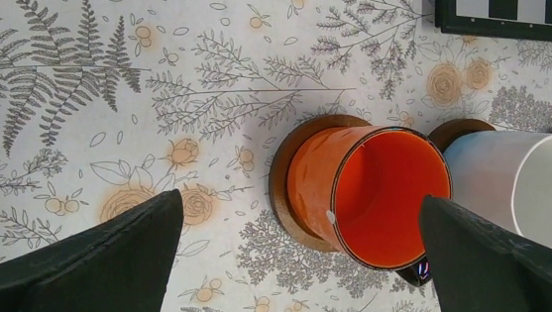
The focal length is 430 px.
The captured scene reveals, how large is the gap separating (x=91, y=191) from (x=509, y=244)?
0.851 feet

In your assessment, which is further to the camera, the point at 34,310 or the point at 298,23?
the point at 298,23

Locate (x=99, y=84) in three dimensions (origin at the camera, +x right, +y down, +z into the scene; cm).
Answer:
(-11.3, -4.6, 28.2)

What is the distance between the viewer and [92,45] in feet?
0.915

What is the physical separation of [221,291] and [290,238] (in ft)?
0.214

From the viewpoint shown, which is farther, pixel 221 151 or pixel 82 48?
pixel 221 151

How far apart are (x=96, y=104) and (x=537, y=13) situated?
1.251ft

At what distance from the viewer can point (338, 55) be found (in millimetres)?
334

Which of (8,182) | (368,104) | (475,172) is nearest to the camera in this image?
(8,182)

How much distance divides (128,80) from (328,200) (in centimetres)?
15.4

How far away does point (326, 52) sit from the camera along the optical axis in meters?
0.331

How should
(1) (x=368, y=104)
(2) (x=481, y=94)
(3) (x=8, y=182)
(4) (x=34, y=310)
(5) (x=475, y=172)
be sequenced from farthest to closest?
(2) (x=481, y=94) > (1) (x=368, y=104) > (5) (x=475, y=172) > (3) (x=8, y=182) > (4) (x=34, y=310)

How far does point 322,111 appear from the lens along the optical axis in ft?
1.098

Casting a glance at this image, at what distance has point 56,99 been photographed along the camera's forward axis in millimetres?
275

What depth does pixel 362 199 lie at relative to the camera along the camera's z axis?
336 millimetres

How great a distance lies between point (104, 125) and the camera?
28.6cm

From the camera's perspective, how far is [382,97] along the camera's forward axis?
1.152ft

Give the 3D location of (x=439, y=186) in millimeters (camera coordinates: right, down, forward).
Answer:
(106, 20, 267)

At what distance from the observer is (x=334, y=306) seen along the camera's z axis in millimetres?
355

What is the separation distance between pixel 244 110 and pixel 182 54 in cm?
5.7

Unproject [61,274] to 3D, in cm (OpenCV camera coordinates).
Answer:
(-3.9, 2.2, 8.0)

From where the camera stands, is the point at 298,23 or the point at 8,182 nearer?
the point at 8,182

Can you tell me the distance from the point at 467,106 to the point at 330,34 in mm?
152
